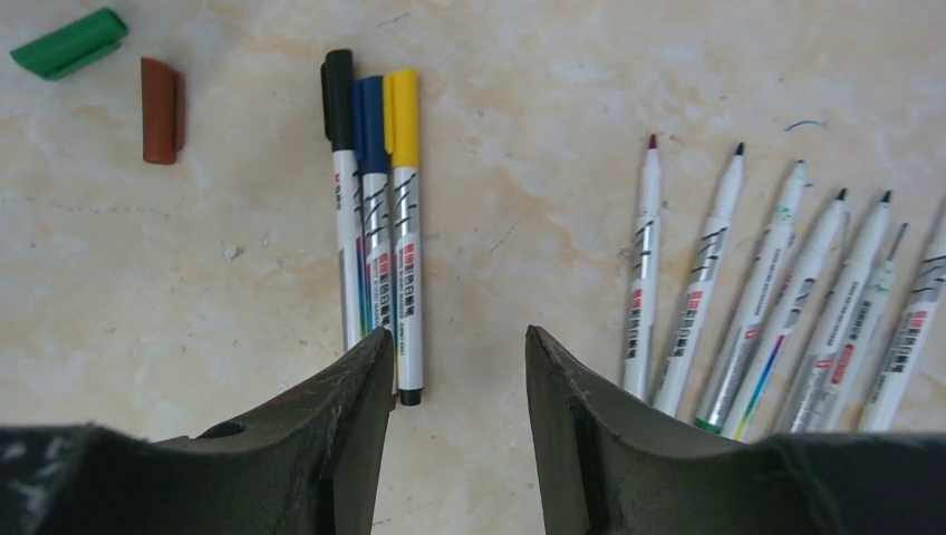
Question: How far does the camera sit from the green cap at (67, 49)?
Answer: about 192 millimetres

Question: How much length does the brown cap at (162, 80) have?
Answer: about 41 millimetres

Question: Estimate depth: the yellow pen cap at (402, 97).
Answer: about 198 millimetres

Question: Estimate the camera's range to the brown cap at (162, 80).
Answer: about 194 millimetres

